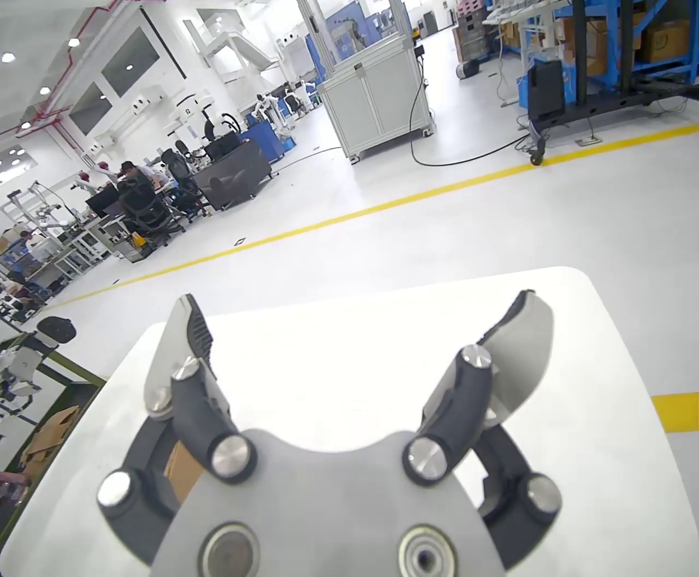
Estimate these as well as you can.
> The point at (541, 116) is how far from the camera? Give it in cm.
157.1 centimetres
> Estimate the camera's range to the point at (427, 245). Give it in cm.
143.6 centimetres
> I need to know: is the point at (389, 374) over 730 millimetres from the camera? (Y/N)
N
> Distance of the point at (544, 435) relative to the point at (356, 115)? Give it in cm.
283.0 centimetres
